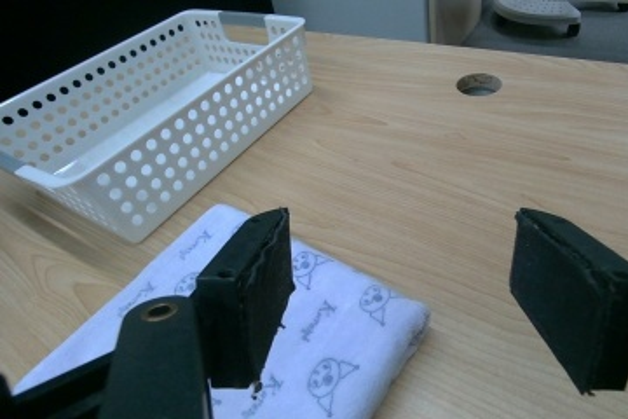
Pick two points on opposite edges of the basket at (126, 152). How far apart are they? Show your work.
Real size ≈ 27.3 cm
Edge pixels: (39, 188), (305, 53)
Size in pixels = sqrt((305 - 39)^2 + (188 - 53)^2) = 298 px
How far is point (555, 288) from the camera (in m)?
0.079
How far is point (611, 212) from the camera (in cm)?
27.7
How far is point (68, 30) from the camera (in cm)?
116.2
